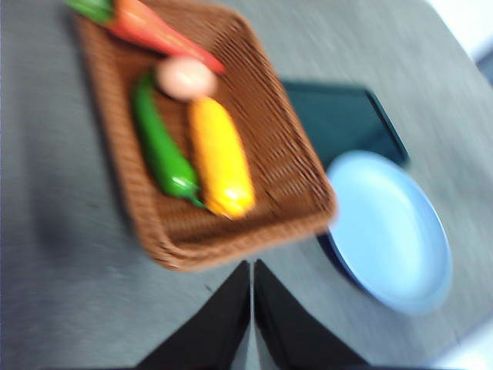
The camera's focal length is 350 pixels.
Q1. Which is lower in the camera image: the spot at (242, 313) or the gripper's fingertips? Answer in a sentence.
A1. The spot at (242, 313) is lower in the camera image.

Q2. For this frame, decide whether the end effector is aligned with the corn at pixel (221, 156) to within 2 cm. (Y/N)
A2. N

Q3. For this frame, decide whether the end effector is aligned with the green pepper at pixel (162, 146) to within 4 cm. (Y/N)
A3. N

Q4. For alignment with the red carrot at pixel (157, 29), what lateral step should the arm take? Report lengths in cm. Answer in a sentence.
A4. The lateral offset of the red carrot at pixel (157, 29) from the gripper fingertips is 9.5 cm left.

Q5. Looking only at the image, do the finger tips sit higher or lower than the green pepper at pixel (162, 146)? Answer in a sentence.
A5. In the image, the finger tips appear lower than the green pepper at pixel (162, 146).

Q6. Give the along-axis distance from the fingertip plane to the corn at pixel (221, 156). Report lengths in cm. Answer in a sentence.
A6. The remaining forward travel before the fingers are even with the corn at pixel (221, 156) is 20.2 cm.

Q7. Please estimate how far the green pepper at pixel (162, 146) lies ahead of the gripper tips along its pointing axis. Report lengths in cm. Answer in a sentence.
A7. The along-axis distance from the fingertips to the green pepper at pixel (162, 146) works out to 19.8 cm.

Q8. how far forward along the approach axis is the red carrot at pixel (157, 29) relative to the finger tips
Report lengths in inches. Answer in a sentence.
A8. The remaining forward travel before the fingers are even with the red carrot at pixel (157, 29) is 10.9 in.

